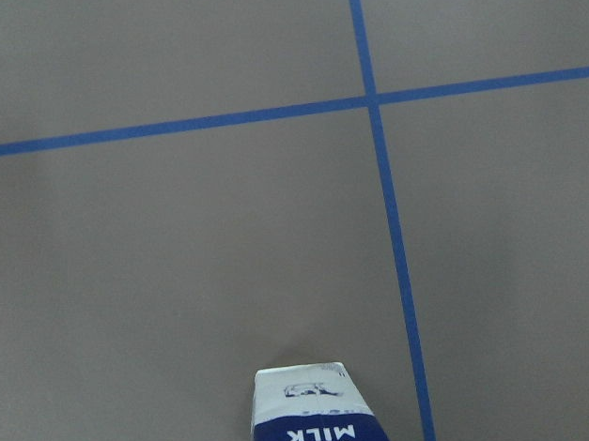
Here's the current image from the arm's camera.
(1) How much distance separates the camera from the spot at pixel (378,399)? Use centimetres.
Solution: 37.3 cm from the camera.
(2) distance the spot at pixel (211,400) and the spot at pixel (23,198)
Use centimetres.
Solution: approx 22.9 cm
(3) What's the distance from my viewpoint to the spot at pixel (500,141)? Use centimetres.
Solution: It's roughly 39.3 cm from the lens.
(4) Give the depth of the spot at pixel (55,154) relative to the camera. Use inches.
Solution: I'd estimate 14.3 in.
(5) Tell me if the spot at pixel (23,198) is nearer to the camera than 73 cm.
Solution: Yes
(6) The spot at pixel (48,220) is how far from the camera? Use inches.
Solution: The camera is 14.2 in from the spot at pixel (48,220).
